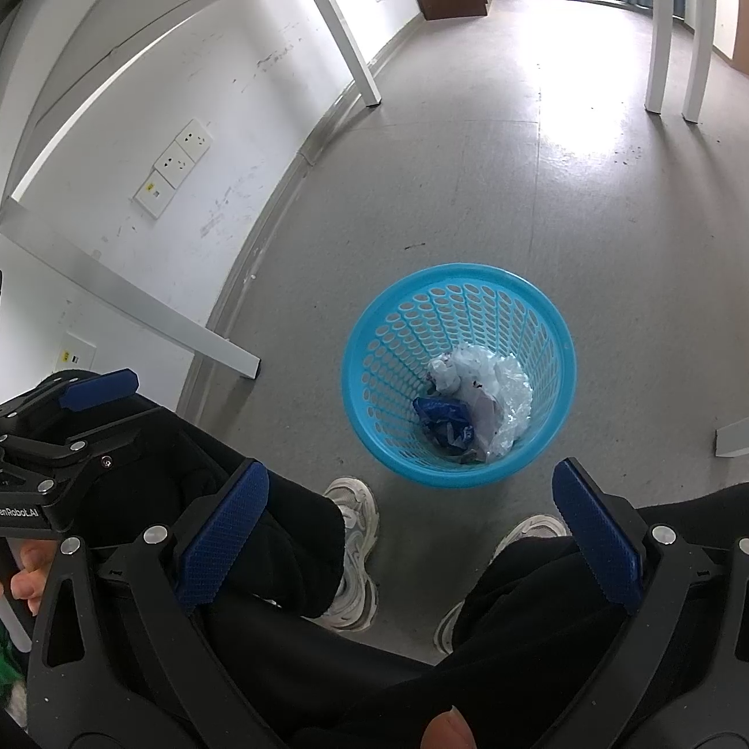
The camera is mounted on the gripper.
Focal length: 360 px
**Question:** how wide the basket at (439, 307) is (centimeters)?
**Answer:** 26.3 centimeters

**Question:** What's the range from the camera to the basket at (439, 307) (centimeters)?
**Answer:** 48.9 centimeters

